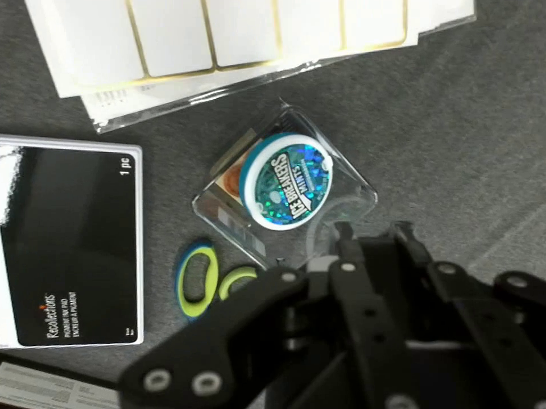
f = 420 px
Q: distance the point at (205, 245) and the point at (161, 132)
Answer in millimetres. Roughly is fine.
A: My estimate is 106mm.
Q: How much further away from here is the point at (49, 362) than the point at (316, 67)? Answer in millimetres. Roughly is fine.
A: Just about 87mm.
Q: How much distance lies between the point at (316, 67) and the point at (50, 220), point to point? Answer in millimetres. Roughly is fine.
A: About 246mm.
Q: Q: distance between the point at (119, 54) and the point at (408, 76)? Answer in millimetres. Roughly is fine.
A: The distance is about 231mm.
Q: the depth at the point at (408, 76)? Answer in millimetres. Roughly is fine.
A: Close to 352mm.
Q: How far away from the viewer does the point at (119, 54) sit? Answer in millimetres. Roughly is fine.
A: Looks like 312mm.
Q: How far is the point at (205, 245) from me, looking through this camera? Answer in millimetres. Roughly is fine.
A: Maybe 378mm.
